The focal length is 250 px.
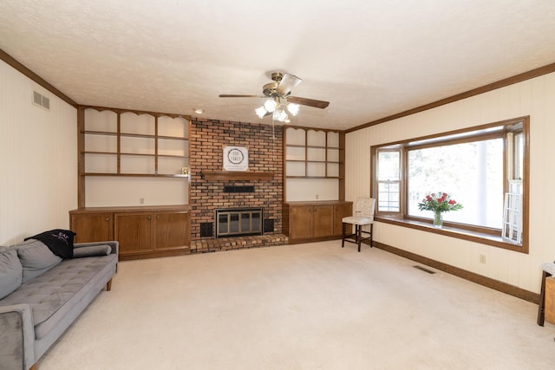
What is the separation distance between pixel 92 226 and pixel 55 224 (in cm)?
54

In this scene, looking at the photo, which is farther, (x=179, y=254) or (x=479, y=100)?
(x=179, y=254)

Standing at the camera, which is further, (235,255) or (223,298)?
(235,255)

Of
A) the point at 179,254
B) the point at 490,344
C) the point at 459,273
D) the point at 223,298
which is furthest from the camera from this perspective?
the point at 179,254

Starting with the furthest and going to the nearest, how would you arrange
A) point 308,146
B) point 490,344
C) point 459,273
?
1. point 308,146
2. point 459,273
3. point 490,344

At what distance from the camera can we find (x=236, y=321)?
2.40 meters

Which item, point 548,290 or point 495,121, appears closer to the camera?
point 548,290

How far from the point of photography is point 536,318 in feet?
8.13

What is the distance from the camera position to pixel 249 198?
5.51m

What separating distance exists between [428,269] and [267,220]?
3.18 meters

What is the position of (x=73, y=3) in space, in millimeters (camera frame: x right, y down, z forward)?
(-1479, -1319, 1791)

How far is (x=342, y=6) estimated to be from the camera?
5.89ft

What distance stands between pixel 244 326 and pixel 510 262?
10.7ft

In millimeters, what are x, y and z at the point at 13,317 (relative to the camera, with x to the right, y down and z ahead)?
(-1676, 842, 1570)

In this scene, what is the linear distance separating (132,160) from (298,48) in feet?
12.7

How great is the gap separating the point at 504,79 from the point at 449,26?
1714mm

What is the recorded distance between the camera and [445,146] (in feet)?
14.3

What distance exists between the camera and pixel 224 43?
2299 mm

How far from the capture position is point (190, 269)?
12.4 ft

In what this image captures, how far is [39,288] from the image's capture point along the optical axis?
2.14 metres

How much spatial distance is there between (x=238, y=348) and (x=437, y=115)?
13.7 ft

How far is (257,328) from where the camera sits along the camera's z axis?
2.27 meters

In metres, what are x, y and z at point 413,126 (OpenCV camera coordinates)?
(2.37, -1.03, 4.31)
